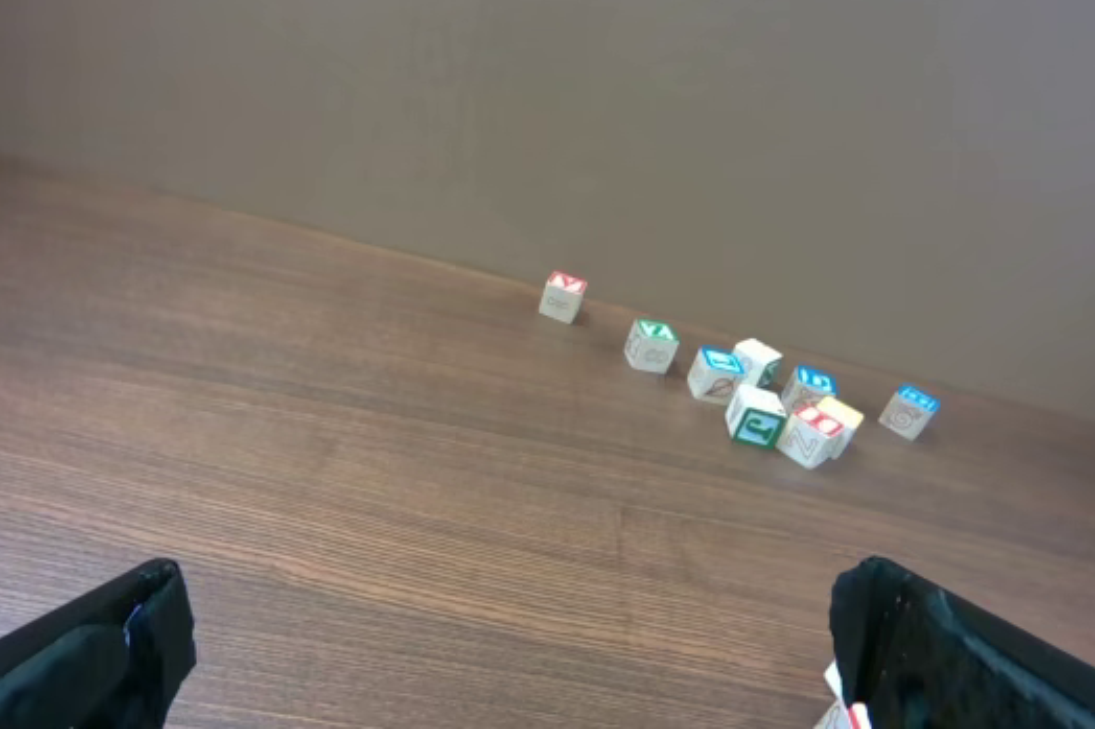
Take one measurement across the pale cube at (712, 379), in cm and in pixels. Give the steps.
True span: about 4.2 cm
Edges: (702, 400), (727, 352)
Span in pixels = sqrt((727 - 702)^2 + (400 - 352)^2) = 54 px
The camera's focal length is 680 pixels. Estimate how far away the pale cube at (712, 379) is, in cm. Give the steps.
Distance from the camera = focal length * true span / span in pixels = 680 * 4.2 / 54 = 52.9 cm
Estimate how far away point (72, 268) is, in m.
0.457
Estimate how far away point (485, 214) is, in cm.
60.0
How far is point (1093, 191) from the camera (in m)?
0.566
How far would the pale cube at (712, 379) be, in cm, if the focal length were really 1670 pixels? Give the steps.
Distance from the camera = focal length * true span / span in pixels = 1670 * 4.2 / 54 = 129.9 cm
